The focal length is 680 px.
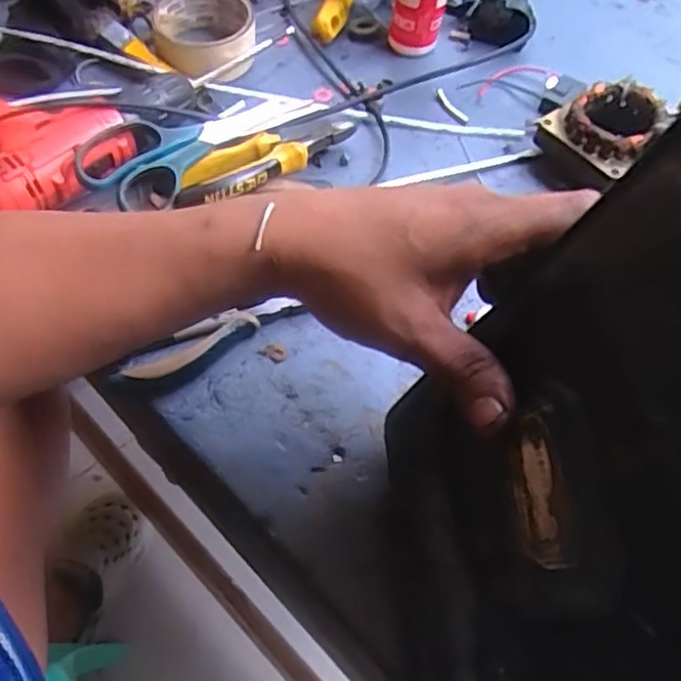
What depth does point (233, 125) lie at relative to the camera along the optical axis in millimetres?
526

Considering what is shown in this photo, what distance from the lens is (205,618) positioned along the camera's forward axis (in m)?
0.995

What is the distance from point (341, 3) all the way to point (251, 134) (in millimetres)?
174

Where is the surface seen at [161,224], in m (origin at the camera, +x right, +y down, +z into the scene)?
(-0.081, -0.052, 0.301)

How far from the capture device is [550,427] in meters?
0.260

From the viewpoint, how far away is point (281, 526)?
0.382 meters

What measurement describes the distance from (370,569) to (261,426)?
108 mm

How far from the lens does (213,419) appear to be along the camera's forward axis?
416 millimetres

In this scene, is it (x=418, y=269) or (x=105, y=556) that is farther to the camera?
(x=105, y=556)

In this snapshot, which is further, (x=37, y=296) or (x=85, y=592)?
(x=85, y=592)

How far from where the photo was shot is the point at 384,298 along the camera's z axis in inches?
11.11

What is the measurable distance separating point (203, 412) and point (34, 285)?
0.151m

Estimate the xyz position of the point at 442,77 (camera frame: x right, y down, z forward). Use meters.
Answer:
(0.080, -0.214, 0.575)

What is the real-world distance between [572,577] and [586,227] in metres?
0.120

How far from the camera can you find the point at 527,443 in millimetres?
270

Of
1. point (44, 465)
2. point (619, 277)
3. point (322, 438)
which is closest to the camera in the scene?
point (619, 277)

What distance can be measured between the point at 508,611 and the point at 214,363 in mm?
235

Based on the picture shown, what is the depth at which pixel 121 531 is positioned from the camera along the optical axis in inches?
37.19

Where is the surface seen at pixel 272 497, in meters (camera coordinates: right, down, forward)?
(-0.040, 0.091, 0.391)

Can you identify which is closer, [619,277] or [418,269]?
[619,277]

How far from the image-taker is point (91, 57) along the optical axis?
1.844ft

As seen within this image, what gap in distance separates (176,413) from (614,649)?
27.2 cm

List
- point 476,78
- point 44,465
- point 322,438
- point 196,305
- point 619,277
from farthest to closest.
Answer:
point 476,78, point 44,465, point 322,438, point 196,305, point 619,277
